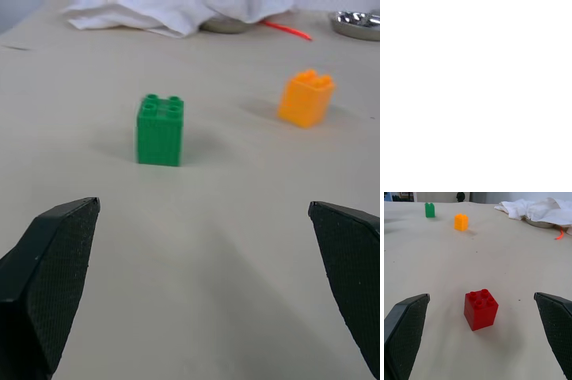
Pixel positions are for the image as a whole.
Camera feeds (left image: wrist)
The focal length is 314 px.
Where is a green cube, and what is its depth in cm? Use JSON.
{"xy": [161, 130], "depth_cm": 20.4}
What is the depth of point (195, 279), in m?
0.141
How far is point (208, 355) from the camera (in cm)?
11.3
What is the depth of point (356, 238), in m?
0.077
